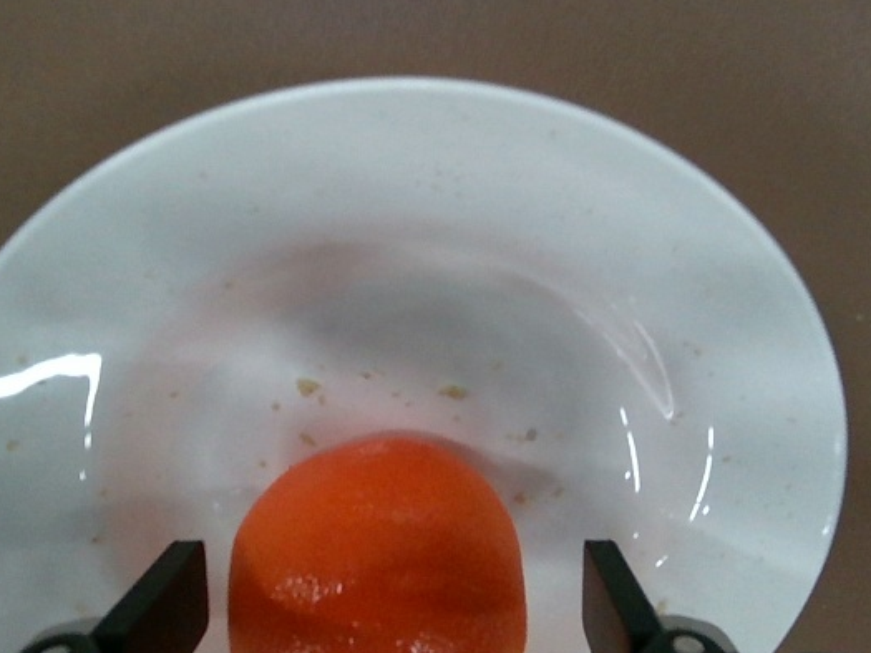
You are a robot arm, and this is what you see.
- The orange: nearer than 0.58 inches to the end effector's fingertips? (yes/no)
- no
